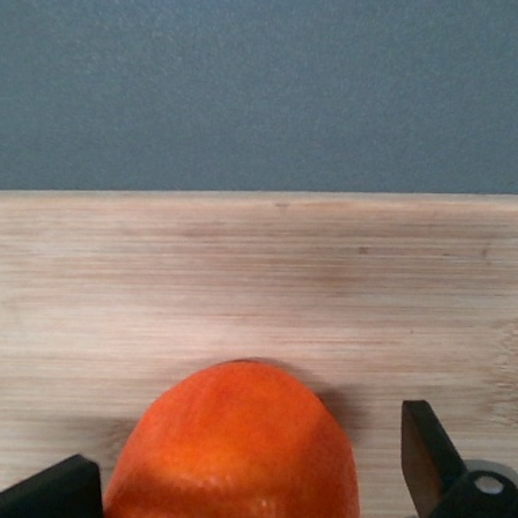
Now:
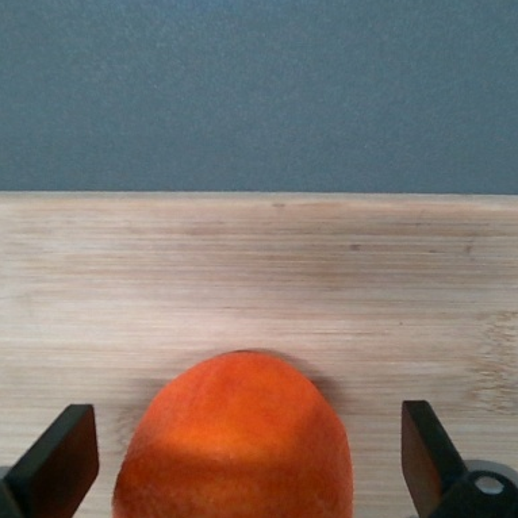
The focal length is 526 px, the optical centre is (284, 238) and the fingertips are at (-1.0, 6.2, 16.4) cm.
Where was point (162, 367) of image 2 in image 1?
[157, 377]
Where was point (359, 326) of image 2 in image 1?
[367, 334]
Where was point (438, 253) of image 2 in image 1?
[452, 257]
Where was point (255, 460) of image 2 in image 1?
[253, 481]
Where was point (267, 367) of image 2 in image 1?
[267, 377]
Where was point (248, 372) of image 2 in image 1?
[246, 383]
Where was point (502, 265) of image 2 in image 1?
out of view
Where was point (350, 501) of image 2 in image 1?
out of view
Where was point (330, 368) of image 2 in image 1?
[336, 379]
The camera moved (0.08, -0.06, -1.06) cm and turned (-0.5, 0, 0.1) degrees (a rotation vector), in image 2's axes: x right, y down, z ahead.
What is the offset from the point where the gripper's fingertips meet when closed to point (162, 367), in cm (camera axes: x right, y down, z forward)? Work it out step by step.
Match in image 1: (157, 377)
Lens distortion: small
Without the rotation = (157, 377) rotated by (0.5, 0, -0.1) degrees = (158, 372)
Shift in y = 372 − 367 = 5 px, too small to triangulate
Depth ≈ 17.5 cm
Right of the camera = (x − centre x) × depth ÷ focal length = (162 − 284) × 17.5 ÷ 526 = -4.1 cm
Down from the camera = (y − centre y) × depth ÷ focal length = (367 − 238) × 17.5 ÷ 526 = 4.3 cm
From the fingertips = (right, down, depth) − fingertips = (-4.1, 4.3, 17.5) − (-1.0, 6.2, 16.4) = (-3.1, -1.9, 1.1) cm
Between the fingers? no
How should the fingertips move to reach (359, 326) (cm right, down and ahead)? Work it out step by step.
Match in image 1: (367, 334)
Lens distortion: small
Without the rotation = (367, 334) rotated by (0.5, 0, -0.1) degrees = (367, 329)
Shift in x = 367 − 359 = 8 px, too small to triangulate
Depth ≈ 16.9 cm
Right of the camera = (x − centre x) × depth ÷ focal length = (359 − 284) × 16.9 ÷ 526 = 2.4 cm
Down from the camera = (y − centre y) × depth ÷ focal length = (326 − 238) × 16.9 ÷ 526 = 2.8 cm
From the fingertips = (right, down, depth) − fingertips = (2.4, 2.8, 16.9) − (-1.0, 6.2, 16.4) = (3.4, -3.4, 0.5) cm
Between the fingers? no
